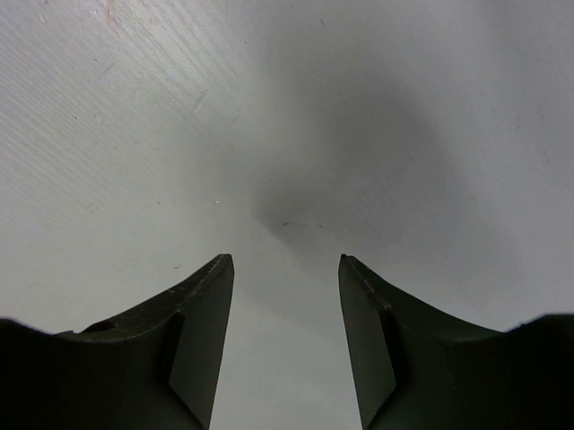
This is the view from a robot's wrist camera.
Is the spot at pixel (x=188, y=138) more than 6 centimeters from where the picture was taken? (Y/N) Y
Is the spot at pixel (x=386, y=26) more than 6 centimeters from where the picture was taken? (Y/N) Y
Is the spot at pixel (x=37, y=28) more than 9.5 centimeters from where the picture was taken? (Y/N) Y
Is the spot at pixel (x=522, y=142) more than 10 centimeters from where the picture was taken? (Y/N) Y
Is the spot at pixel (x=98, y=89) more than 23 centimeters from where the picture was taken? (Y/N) N
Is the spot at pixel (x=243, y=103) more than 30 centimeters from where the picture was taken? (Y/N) N
